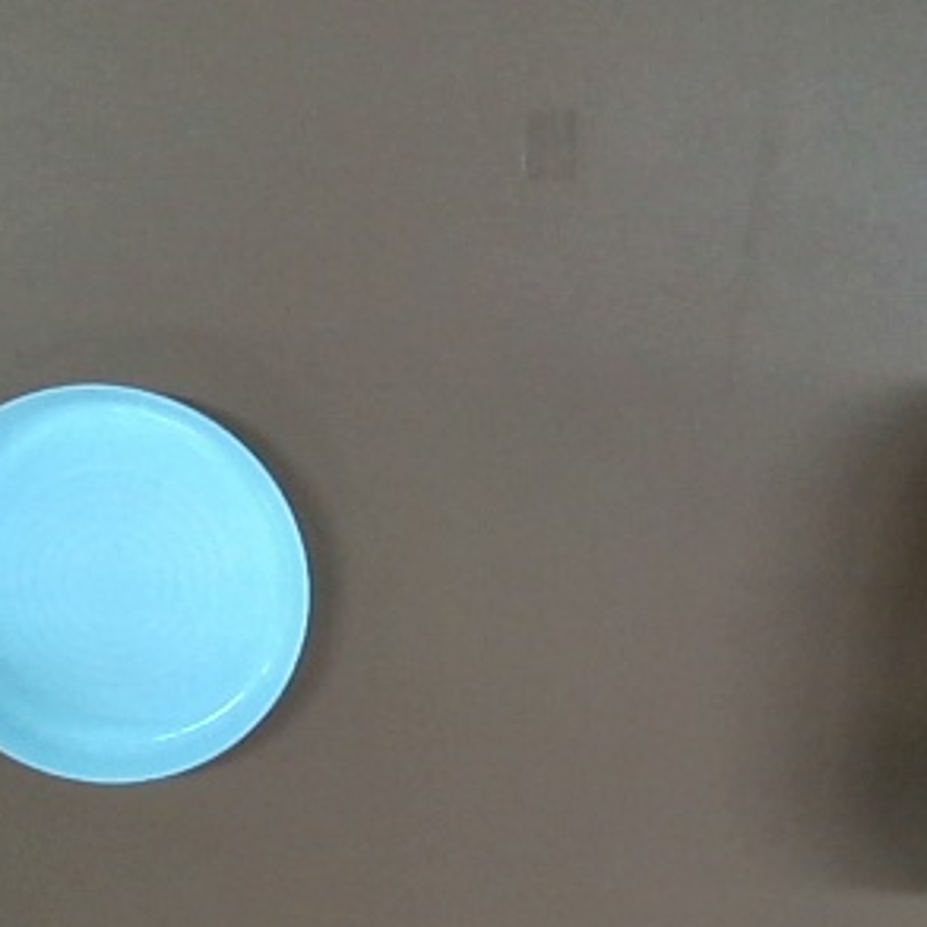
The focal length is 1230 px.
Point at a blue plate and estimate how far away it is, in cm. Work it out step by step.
Pixel: (105, 590)
Opposite edges: (102, 387), (102, 779)
Apparent span = 779 - 387 = 392 px
True span ≈ 18.4 cm
Distance from the camera = focal length * true span / apparent span = 1230 * 18.4 / 392 = 57.7 cm
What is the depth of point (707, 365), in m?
0.56
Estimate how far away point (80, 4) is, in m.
0.52
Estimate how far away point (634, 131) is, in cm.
53.6
